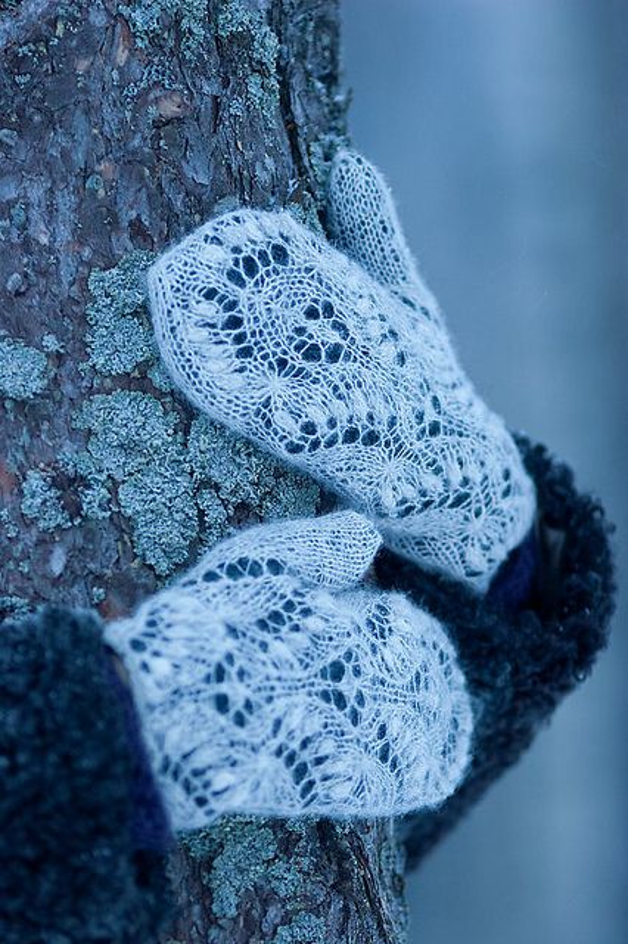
1. How long do you think the knitted mitten located at (x=344, y=373) is?
~19.5 cm.
2. how wide would u say the knitted mitten located at (x=344, y=373) is
~9.9 cm.
3. How far is the knitted mitten located at (x=344, y=373) from me, looking through this camera?
~69.6 cm.
